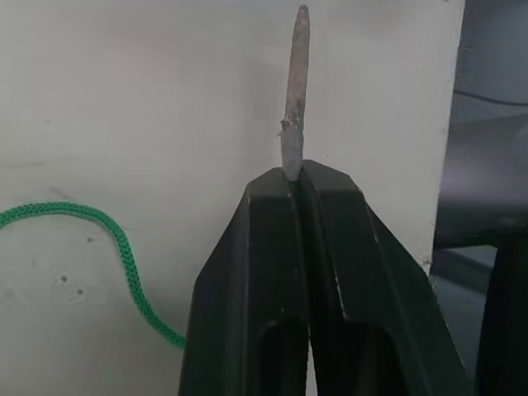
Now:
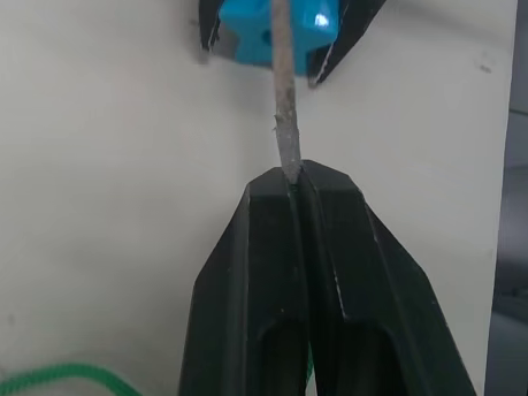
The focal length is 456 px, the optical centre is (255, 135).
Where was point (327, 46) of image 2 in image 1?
moved
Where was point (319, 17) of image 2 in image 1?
moved
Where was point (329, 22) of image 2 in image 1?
moved
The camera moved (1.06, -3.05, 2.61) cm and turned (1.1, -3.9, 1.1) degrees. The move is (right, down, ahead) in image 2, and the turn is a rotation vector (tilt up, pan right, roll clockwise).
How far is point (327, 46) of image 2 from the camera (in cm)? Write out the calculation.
Match in image 1: it moved, so can't triangulate
Estimated depth: about 13.5 cm
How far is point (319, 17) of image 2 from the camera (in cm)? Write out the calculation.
Match in image 1: it moved, so can't triangulate
Estimated depth: about 12.8 cm
